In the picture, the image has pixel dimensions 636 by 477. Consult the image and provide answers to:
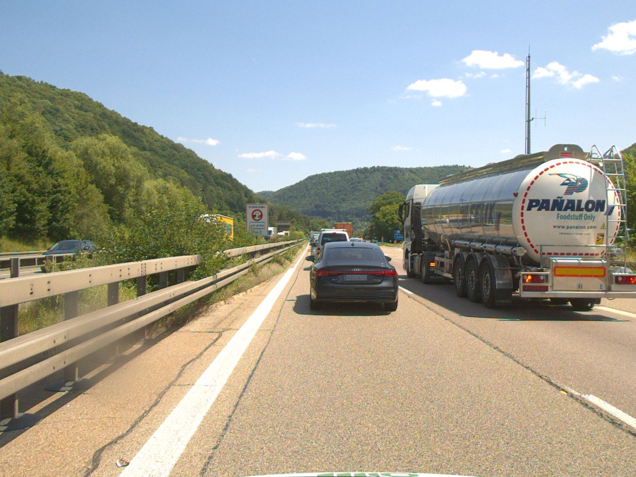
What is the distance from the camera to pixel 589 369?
25.2ft

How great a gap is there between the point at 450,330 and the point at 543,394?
174 inches

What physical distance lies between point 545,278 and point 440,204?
896cm

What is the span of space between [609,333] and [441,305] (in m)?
4.57

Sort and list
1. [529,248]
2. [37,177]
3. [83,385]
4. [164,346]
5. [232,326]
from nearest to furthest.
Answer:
[83,385], [164,346], [232,326], [529,248], [37,177]

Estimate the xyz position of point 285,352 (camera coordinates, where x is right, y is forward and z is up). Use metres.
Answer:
(-0.43, 8.66, -1.46)

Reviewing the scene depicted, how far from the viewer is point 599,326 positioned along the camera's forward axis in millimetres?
11540

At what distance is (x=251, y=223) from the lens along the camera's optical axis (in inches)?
1609

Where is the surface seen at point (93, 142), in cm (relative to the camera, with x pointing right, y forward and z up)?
(-2737, 7900, 1111)

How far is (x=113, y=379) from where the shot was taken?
6874 mm

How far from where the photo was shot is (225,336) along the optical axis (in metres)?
10.0

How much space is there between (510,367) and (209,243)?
23.5 ft

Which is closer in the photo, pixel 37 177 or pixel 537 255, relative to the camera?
pixel 537 255

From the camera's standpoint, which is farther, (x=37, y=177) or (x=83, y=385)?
(x=37, y=177)

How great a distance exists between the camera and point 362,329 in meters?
10.9

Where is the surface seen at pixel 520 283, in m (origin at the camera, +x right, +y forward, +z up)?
(4.32, 13.56, -0.91)

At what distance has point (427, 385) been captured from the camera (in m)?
6.84

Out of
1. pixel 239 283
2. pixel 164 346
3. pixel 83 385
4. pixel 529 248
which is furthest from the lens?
pixel 239 283

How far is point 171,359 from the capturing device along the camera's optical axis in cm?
806

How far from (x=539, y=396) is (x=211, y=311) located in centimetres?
761

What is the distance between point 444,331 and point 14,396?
7774 mm

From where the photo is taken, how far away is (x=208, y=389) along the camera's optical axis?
6647 mm

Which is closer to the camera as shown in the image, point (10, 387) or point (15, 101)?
point (10, 387)
